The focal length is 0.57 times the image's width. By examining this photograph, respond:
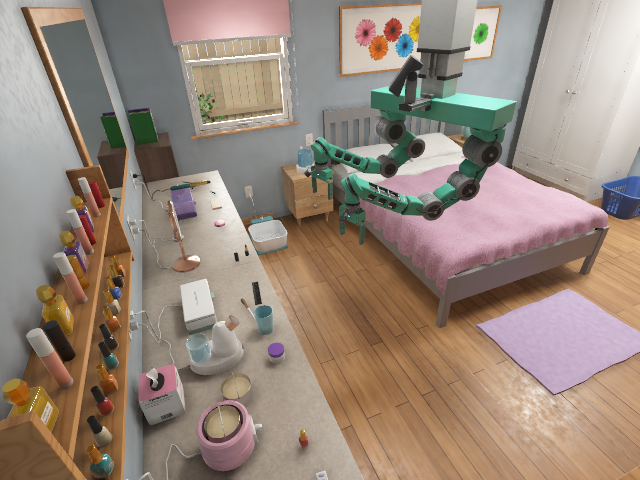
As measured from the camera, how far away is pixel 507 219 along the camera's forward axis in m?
2.68

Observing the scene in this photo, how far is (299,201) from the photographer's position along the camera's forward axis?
3.57m

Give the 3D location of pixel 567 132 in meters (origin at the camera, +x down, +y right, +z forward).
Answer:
(-1.152, 2.652, 3.994)

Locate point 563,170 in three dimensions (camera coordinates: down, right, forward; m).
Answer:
(-0.770, 2.696, 4.127)

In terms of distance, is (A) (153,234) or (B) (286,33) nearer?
(A) (153,234)

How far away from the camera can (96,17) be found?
8.642 feet

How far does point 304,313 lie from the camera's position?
2748 millimetres

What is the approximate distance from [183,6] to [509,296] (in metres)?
3.27

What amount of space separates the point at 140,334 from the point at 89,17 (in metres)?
2.06

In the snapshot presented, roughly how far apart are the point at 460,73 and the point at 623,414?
6.544ft

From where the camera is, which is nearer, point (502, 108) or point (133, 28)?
point (502, 108)

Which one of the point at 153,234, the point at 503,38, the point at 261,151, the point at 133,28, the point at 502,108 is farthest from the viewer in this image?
the point at 503,38

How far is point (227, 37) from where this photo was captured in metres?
2.98

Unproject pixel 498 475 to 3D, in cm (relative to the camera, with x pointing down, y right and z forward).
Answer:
(112.2, 85.0, 177.5)

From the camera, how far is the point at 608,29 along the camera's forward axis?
3.42 metres

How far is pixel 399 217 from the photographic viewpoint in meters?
2.77

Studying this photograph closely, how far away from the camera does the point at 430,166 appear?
3.48 meters

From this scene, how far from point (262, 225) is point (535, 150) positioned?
3.33 m

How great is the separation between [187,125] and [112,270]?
2466 mm

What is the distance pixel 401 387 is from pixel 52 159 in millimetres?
2011

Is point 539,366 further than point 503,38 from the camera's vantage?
No

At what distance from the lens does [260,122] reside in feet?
11.31

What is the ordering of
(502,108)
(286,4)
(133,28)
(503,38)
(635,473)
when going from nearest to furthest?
(635,473) < (502,108) < (133,28) < (286,4) < (503,38)
